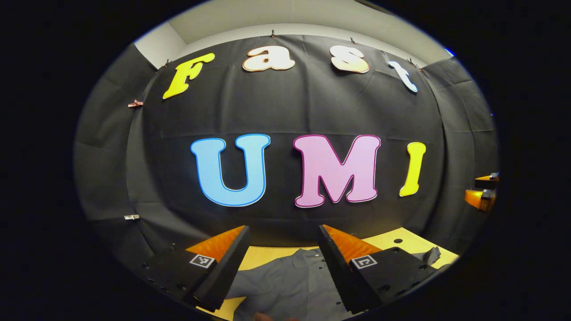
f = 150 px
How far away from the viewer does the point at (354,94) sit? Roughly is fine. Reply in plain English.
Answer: The camera sees the point at (354,94) at a depth of 18 inches.
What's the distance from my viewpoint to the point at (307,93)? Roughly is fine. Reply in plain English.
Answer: The point at (307,93) is at a depth of 19 inches.
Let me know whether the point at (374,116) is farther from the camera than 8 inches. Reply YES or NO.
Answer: YES
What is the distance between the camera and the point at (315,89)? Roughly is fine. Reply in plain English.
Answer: The camera sees the point at (315,89) at a depth of 19 inches.
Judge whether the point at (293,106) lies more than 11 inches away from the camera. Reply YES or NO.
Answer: YES
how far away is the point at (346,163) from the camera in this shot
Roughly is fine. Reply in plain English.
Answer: The picture puts the point at (346,163) at a depth of 19 inches.
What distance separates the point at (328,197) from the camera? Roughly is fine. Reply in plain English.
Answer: From the lens, the point at (328,197) is about 20 inches away.
